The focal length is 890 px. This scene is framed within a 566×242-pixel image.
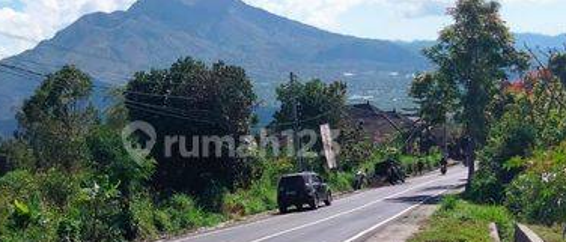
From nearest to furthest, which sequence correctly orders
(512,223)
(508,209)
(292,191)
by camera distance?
1. (512,223)
2. (508,209)
3. (292,191)

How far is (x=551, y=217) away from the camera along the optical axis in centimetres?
1367

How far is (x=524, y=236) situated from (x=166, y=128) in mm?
26639

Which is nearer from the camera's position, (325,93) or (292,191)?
(292,191)

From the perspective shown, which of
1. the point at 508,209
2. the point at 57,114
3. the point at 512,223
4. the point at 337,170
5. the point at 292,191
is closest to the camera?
the point at 512,223

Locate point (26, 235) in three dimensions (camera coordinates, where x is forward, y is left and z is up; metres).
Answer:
(22.44, 6.62, -2.95)

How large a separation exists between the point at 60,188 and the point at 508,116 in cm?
2416

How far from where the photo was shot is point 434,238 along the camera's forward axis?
20700 millimetres

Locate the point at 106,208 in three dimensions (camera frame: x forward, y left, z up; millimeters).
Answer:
(26684, 5392, -2660)

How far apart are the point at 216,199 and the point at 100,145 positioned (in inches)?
460

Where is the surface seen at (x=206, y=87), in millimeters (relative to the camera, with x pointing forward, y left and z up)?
(42409, 3656, 1589)

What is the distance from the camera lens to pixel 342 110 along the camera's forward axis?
71.6m

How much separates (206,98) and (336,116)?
2875cm

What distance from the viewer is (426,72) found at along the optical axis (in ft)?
189

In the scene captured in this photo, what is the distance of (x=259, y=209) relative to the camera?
4167 cm

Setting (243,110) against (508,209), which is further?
(243,110)

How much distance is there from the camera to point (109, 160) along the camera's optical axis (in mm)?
27885

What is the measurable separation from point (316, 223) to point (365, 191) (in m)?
28.9

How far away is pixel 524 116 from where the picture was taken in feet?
144

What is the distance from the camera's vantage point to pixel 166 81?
43.9 metres

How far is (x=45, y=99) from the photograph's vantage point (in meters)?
53.6

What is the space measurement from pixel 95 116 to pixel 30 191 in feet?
91.9

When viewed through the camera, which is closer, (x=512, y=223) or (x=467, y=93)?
(x=512, y=223)
